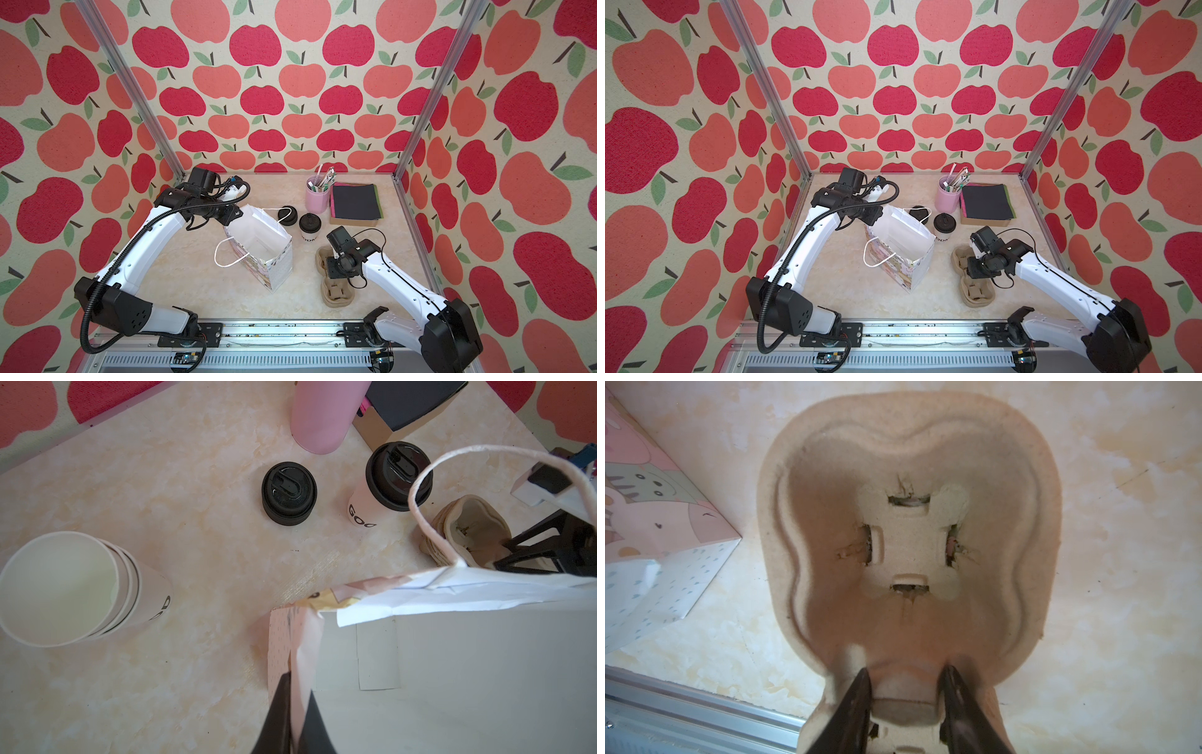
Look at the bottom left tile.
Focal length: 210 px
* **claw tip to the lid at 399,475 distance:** 25.9 centimetres
